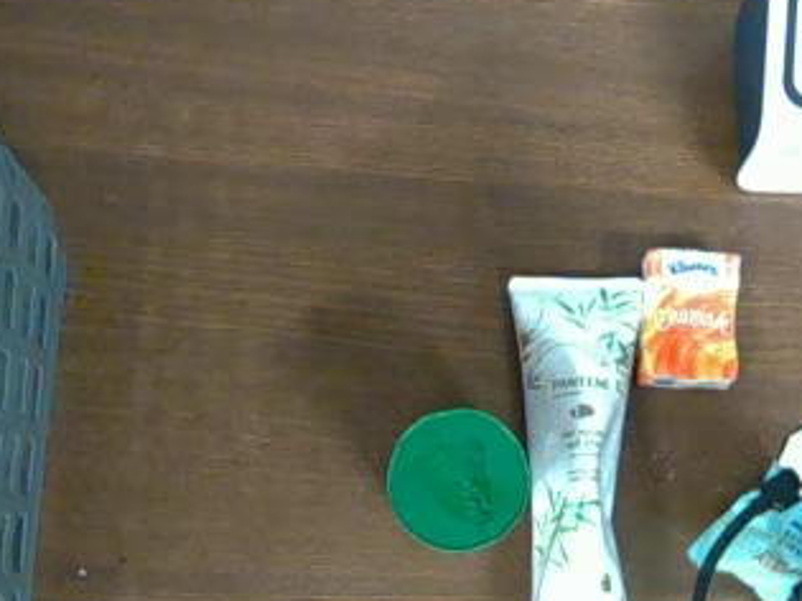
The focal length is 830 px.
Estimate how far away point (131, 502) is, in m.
0.45
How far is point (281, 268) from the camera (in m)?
0.48
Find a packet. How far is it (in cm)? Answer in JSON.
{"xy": [691, 278], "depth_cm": 45.9}
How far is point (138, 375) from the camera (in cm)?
46.2
